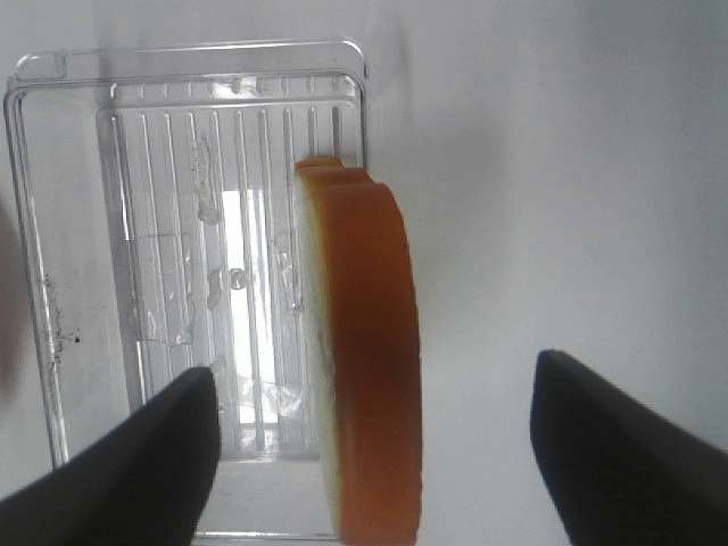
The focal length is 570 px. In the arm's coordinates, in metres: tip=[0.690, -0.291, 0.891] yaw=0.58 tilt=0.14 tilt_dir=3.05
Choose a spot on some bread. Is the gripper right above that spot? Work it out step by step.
Bread: pixel (360, 309)
Where the gripper would land: (365, 395)
Error right in the picture ≈ -0.002 m
Error up in the picture ≈ 0.018 m
Picture right, in the arm's axes = (cos(yaw), sin(yaw)) = (cos(0.58), sin(0.58)) = (0.836, 0.548)
Picture up, in the arm's axes = (-sin(yaw), cos(yaw)) = (-0.548, 0.836)
Move = error right × picture right + error up × picture up = -0.002 × (0.836, 0.548) + 0.018 × (-0.548, 0.836) = (-0.012, 0.014) m
Target = tip + move = (0.690, -0.291) + (-0.012, 0.014) = (0.678, -0.277) m
Length of the move = √((-0.012)² + 0.014²) = 0.018 m
Lined up (within 0.02 m)? 0.018 < 0.02, so yes
